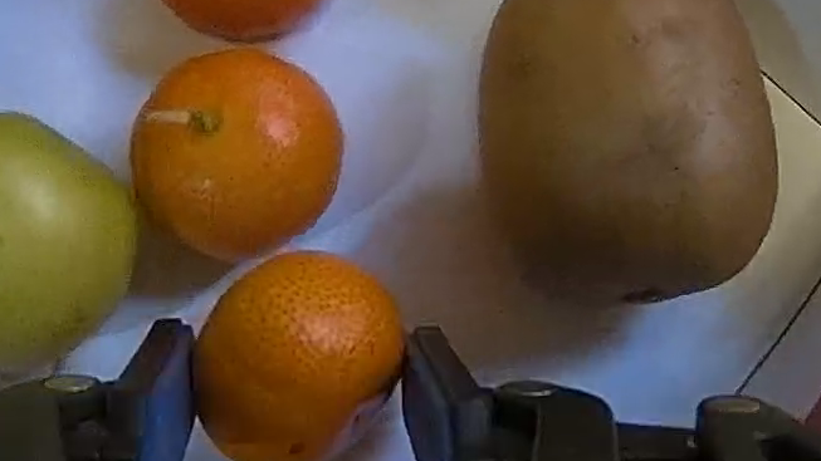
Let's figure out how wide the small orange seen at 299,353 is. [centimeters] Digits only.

3.4

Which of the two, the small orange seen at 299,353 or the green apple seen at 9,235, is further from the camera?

green apple

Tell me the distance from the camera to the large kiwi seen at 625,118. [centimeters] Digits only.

14.3

